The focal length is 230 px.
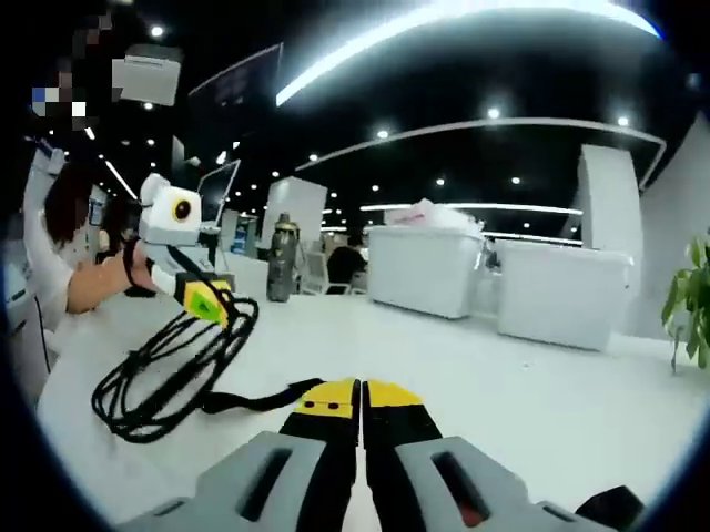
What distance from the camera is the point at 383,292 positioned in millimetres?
830

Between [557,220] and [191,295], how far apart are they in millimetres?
5576

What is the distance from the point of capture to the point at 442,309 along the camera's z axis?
678 millimetres

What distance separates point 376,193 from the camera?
5.423 m

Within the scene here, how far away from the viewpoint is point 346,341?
15.18 inches

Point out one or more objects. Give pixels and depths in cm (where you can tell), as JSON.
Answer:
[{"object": "strap", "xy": [259, 402], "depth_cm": 16.8}, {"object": "coiled cable", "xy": [166, 371]}, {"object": "bottle", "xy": [281, 257], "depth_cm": 60.4}]

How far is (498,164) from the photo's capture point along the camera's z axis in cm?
321.2

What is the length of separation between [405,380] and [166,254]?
0.313 metres

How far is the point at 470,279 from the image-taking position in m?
0.674

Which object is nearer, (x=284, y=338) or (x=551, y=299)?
(x=284, y=338)

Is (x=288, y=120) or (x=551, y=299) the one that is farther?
(x=288, y=120)

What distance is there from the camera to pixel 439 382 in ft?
0.851

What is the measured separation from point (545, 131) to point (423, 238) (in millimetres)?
3096

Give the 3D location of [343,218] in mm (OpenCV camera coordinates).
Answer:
(-595, -1210, 5847)

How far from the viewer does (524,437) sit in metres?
0.133

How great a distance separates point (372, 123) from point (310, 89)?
1.048 meters

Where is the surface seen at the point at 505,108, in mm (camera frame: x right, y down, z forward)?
(1628, -1866, 1921)

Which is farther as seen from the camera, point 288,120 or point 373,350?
point 288,120
